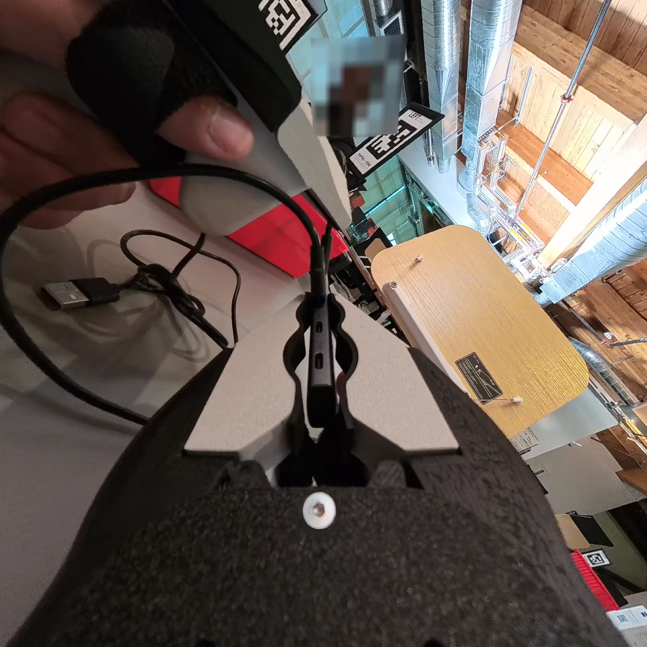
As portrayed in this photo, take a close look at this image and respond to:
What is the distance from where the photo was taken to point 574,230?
3234mm

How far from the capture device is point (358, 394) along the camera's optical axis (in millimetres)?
78

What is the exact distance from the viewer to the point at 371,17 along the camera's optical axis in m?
4.34

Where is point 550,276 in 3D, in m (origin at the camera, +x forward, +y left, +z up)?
(3.728, -3.122, 0.641)

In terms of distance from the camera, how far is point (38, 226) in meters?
0.11

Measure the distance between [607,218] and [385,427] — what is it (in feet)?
11.65

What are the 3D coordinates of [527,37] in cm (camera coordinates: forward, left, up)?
(275.3, -207.3, 289.7)

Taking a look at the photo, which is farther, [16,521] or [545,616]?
[16,521]

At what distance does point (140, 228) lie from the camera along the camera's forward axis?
20.4cm

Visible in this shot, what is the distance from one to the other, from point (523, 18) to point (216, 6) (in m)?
4.61

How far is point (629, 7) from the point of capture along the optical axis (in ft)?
6.99

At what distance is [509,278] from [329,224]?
1.530 feet

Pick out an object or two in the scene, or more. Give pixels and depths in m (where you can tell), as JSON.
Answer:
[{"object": "USB-A plug", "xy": [66, 298], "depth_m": 0.127}, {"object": "red bin", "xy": [280, 238], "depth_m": 0.362}, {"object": "slim dark grey hub", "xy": [320, 361], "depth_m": 0.097}, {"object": "thinner black cable", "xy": [328, 234]}]

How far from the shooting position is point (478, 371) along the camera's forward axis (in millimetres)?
407

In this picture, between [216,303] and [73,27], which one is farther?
[216,303]

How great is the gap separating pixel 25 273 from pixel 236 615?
161 millimetres

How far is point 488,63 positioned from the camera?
2.84m

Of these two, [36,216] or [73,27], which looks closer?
[73,27]
